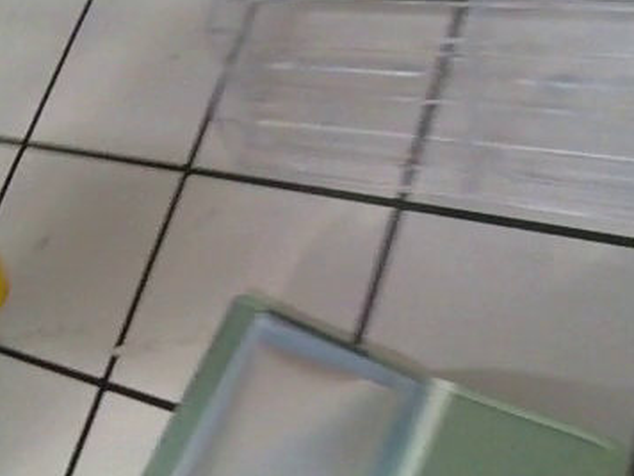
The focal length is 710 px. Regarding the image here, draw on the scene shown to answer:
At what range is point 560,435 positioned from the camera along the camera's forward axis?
0.704 ft

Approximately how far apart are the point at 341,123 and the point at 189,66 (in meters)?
0.09

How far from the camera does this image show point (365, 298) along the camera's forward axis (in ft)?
0.86

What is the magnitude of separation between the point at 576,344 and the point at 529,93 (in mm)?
99

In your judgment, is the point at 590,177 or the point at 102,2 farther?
the point at 102,2

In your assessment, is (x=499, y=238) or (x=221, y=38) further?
(x=221, y=38)

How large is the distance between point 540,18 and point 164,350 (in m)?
0.20

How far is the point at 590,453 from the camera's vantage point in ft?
0.69

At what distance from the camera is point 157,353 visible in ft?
0.92

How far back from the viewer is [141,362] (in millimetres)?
282

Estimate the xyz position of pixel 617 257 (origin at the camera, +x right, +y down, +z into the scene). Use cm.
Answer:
(10.2, 0.7, 24.1)

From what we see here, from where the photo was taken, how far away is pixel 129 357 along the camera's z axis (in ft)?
0.94

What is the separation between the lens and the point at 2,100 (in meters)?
0.37

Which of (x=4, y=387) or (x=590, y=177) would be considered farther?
(x=4, y=387)

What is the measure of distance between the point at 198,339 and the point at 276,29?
0.15 metres

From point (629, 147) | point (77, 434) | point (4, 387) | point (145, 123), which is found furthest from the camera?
point (145, 123)

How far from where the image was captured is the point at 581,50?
0.28 metres

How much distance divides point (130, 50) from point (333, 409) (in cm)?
21.4

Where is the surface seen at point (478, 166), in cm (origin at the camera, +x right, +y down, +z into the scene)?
(6.1, -2.6, 27.0)

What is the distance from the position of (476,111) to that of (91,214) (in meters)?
0.17

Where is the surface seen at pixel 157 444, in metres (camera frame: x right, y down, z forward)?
(-0.061, 0.079, 0.262)

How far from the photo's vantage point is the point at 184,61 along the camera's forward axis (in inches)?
13.39

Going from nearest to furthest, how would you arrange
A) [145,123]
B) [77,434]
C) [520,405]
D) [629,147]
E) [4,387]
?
1. [520,405]
2. [629,147]
3. [77,434]
4. [4,387]
5. [145,123]
